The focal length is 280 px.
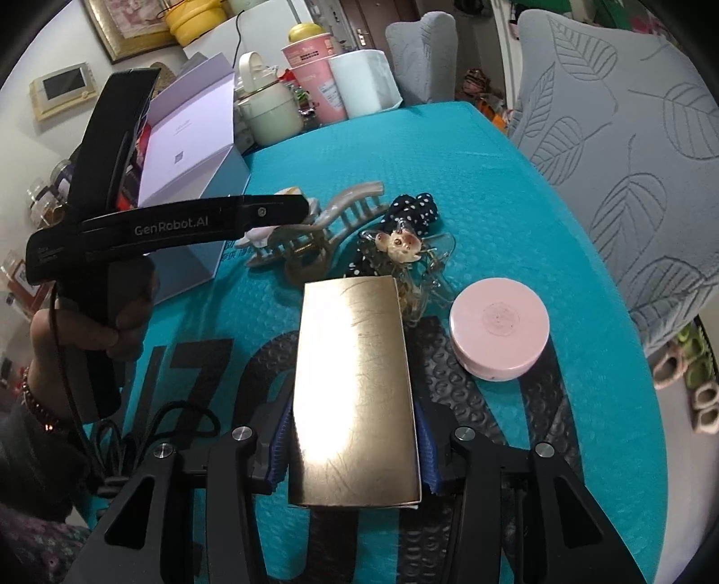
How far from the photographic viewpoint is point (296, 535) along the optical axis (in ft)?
0.330

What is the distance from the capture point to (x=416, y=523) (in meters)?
0.092

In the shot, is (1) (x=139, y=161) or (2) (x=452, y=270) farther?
(1) (x=139, y=161)

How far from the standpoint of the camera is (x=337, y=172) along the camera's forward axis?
27.8cm

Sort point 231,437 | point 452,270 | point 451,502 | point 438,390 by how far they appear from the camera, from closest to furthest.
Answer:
point 231,437 → point 451,502 → point 438,390 → point 452,270

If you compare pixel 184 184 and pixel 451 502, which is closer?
pixel 451 502

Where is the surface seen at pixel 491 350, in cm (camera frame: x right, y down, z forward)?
(6.0, 1.9, 10.9)

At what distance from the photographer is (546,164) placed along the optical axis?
256mm

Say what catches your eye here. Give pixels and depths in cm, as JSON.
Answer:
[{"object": "flat gold box", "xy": [355, 387], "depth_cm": 9.9}, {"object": "polka-dot scrunchie", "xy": [414, 211], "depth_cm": 17.5}, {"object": "worktop", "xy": [450, 157], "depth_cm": 23.4}, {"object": "round pink case", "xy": [499, 335], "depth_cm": 11.1}]

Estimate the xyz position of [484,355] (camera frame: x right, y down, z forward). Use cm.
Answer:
(5.7, 2.1, 10.9)

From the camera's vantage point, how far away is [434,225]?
7.45 inches

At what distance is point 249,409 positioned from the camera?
0.150 meters

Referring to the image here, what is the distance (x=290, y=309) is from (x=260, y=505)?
126 mm

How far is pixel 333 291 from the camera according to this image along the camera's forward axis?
12.6 cm

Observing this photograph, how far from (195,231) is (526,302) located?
158 mm

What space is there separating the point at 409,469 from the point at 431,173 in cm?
23.6

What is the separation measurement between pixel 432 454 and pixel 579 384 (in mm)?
94

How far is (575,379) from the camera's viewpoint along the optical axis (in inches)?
3.99
